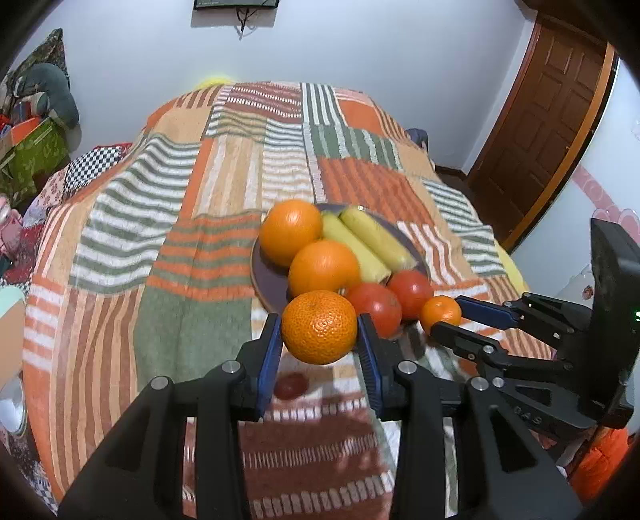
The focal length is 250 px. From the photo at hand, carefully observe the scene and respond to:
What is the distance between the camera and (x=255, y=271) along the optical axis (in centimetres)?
22.9

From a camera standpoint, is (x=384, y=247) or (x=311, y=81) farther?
(x=311, y=81)

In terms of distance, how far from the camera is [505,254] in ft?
1.382

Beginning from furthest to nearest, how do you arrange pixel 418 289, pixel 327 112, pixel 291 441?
pixel 327 112 → pixel 418 289 → pixel 291 441

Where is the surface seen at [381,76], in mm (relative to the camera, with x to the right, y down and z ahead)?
(365, -1090, 1148)

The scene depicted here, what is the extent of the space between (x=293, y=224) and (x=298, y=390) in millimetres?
140

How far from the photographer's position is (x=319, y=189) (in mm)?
355

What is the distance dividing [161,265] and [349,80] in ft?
4.677

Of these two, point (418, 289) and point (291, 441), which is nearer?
point (291, 441)

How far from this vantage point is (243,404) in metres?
0.065

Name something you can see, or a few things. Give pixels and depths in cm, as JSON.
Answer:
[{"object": "plate", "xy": [267, 279], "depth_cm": 22.9}, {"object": "mandarin", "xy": [320, 325], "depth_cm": 10.8}]

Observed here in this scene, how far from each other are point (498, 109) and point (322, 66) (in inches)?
61.61

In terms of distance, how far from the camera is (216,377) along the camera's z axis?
2.78 inches

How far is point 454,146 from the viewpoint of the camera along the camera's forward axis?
68.51 inches

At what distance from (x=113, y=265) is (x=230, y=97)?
0.427 meters

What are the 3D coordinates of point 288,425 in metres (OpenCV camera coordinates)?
(-0.024, 0.124, 0.151)

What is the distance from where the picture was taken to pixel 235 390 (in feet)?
0.226

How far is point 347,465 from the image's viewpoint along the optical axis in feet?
0.423
